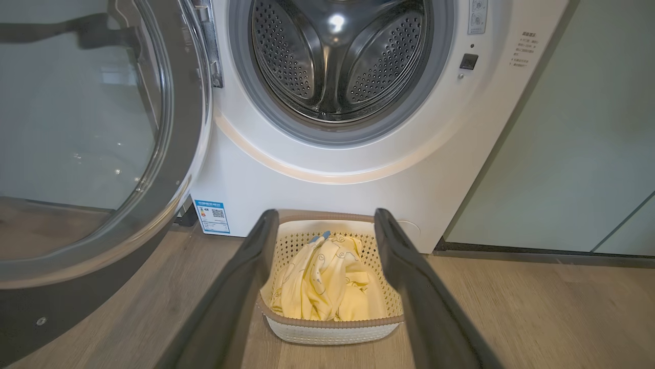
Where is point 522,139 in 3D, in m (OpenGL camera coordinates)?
(0.346, 0.071, -0.428)

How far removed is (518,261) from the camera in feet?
2.24

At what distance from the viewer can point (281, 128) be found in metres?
0.47

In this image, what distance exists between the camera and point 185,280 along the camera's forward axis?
0.58 m

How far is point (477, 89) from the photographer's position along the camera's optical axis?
389 mm

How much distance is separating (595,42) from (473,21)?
180 millimetres

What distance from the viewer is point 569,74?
0.36m

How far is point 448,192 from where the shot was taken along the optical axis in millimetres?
513

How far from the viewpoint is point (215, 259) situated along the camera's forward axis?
629mm

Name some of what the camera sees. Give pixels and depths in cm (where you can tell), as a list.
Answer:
- open door [91,153]
- clothes [327,281]: 46.4 cm

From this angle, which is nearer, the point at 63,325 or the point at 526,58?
the point at 63,325

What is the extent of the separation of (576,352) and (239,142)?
32.66 inches

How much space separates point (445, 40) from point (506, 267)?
62.7cm

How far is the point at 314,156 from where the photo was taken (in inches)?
19.59

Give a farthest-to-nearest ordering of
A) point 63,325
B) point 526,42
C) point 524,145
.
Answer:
1. point 524,145
2. point 526,42
3. point 63,325

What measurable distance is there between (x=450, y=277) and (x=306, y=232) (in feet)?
1.26

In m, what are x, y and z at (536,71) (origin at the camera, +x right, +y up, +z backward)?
(0.313, 0.161, -0.358)
